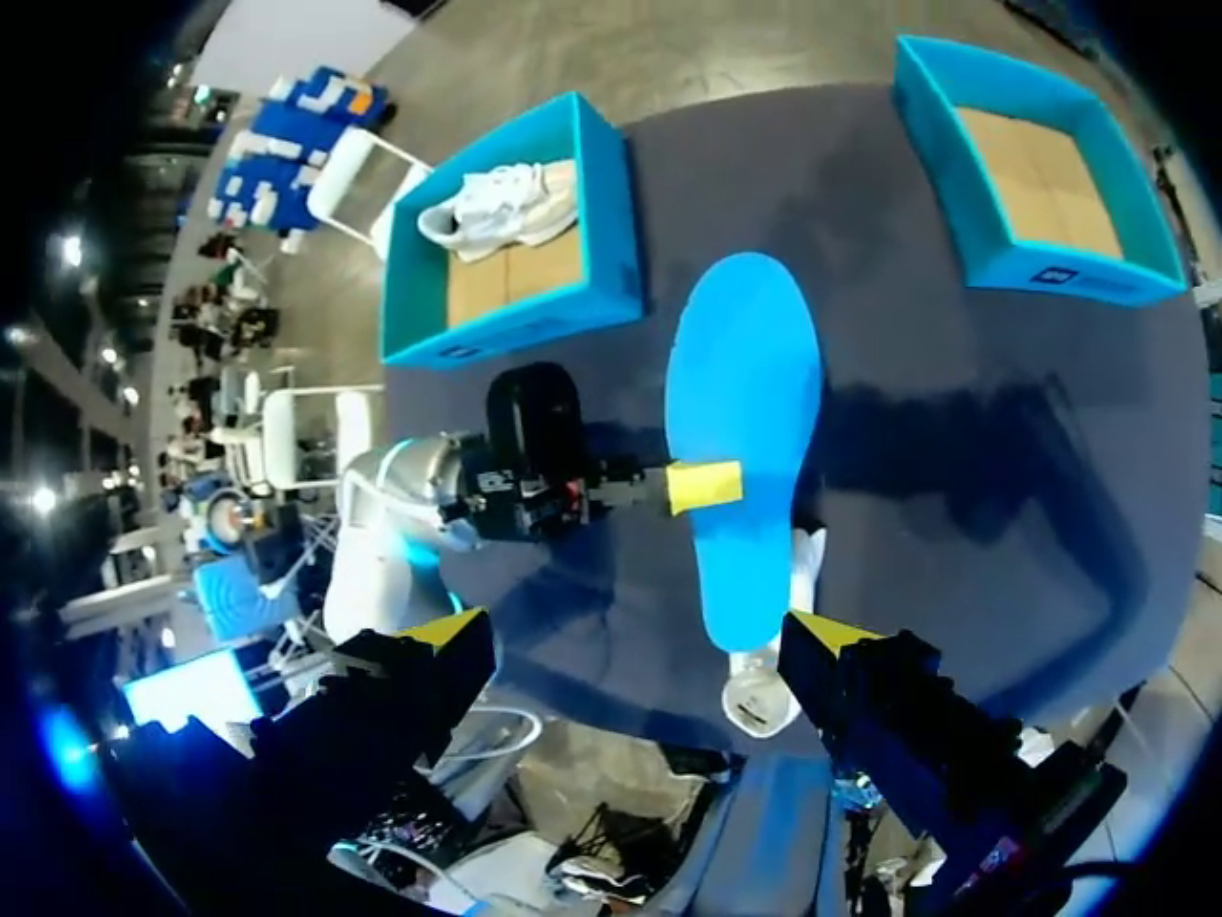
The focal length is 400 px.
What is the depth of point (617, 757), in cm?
158.3
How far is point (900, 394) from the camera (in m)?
0.373
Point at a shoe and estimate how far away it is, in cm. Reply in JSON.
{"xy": [506, 205], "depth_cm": 43.4}
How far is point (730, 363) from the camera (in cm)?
21.4
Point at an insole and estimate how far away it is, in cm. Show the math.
Location: (745, 373)
Edges: (668, 440), (800, 461)
Apparent size = sqrt((800 - 668)^2 + (461 - 440)^2) = 134 px
True size ≈ 7.5 cm
Distance = focal length * true size / apparent size = 400 * 7.5 / 134 = 22.4 cm
